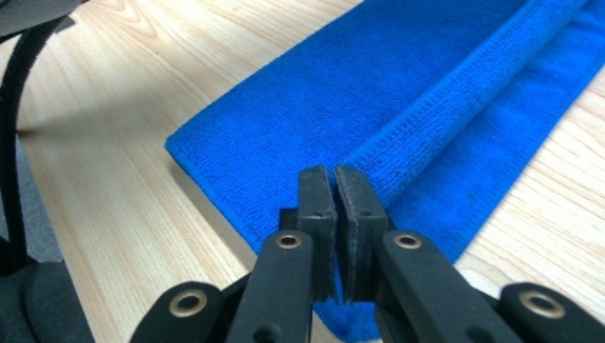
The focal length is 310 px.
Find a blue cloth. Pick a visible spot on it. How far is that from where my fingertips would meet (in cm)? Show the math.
Where the fingertips would meet: at (326, 189), depth ~ 11.2 cm
Blue cloth: at (431, 110), depth ~ 13.5 cm
Forward = object depth - fingertip depth = 13.5 - 11.2 = 2.3 cm
Right of the fingertips ~ 4.8 cm
Down from the fingertips ~ -3.3 cm
Straight-line distance = sqrt(forward**2 + right**2 + down**2) = sqrt(2.3**2 + 4.8**2 + (-3.3)**2) = 6.3 cm
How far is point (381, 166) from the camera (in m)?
0.12
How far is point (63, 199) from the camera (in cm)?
18.3
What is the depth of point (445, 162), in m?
0.15
